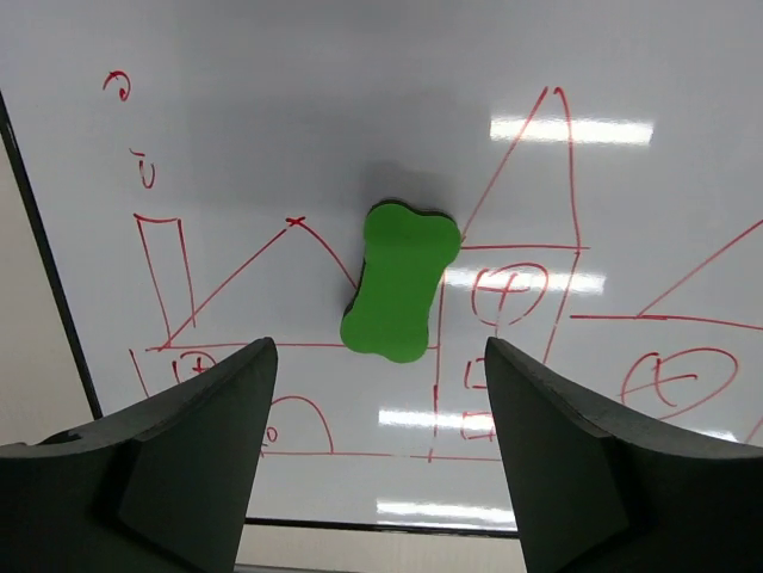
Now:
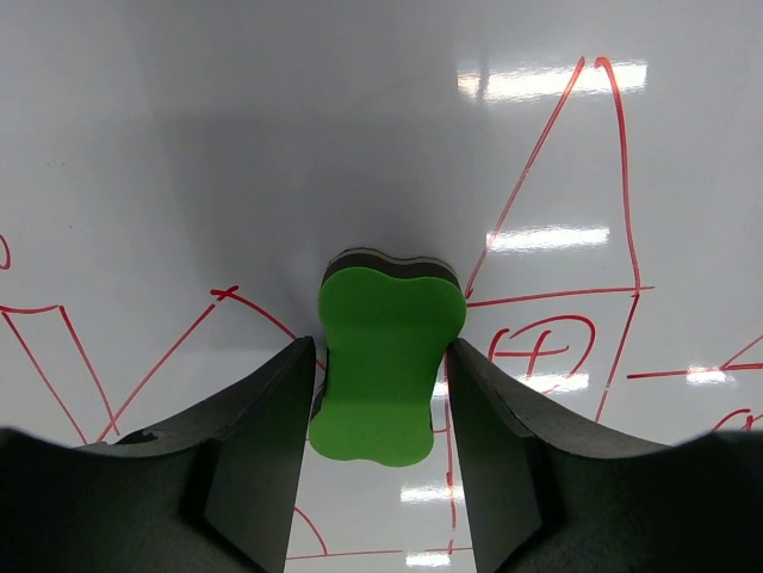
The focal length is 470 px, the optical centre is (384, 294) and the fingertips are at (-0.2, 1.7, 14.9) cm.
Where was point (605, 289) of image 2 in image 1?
[556, 246]
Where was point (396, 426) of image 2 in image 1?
[401, 326]
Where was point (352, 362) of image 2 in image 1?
[380, 273]
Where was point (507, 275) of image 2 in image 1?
[489, 228]
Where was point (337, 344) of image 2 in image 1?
[372, 257]
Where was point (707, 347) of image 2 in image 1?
[627, 299]
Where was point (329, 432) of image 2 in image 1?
[355, 330]
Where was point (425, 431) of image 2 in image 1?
[421, 335]
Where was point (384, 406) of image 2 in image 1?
[395, 309]
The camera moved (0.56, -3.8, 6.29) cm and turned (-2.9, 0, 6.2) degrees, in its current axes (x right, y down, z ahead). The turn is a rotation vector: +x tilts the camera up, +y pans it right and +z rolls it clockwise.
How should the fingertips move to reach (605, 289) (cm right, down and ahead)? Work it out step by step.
Same point in image 1: (556, 246)
Lens distortion: small
Without the rotation = (556, 246) rotated by (2.9, 0, -6.2) degrees = (550, 203)
Parallax in y = 203 - 289 = -86 px
Pixels from centre = 203 - 294 = -91 px
Depth = (focal length * move down - pixels from centre * move ahead) / parallax = (470 * (-3.8) - (-91) * 6.29) / (-86) = (-1786 - (-572.39)) / (-86) = -1213.61 / (-86) = 14.1 cm
Right of the camera = (x - centre x) * depth / focal length = (605 - 384) * 14.1 / 470 = 6.6 cm
Down from the camera = (y - centre y) * depth / focal length = (289 - 294) * 14.1 / 470 = -0.1 cm
Offset = (right, down, depth) - fingertips = (6.6, -0.1, 14.1) - (-0.2, 1.7, 14.9) = (6.8, -1.8, -0.8) cm
Between the fingers? no
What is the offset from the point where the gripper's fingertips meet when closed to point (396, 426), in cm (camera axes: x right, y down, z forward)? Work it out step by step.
Same point in image 1: (401, 326)
Lens distortion: small
Without the rotation = (401, 326) rotated by (2.9, 0, -6.2) degrees = (403, 300)
Parallax in y = 300 - 426 = -126 px
Pixels from centre = 300 - 294 = 6 px
Depth = (focal length * move down - pixels from centre * move ahead) / parallax = (470 * (-3.8) - 6 * 6.29) / (-126) = (-1786 - 37.74) / (-126) = -1823.74 / (-126) = 14.5 cm
Right of the camera = (x - centre x) * depth / focal length = (396 - 384) * 14.5 / 470 = 0.4 cm
Down from the camera = (y - centre y) * depth / focal length = (426 - 294) * 14.5 / 470 = 4.1 cm
Offset = (right, down, depth) - fingertips = (0.4, 4.1, 14.5) - (-0.2, 1.7, 14.9) = (0.6, 2.4, -0.4) cm
Between the fingers? maybe
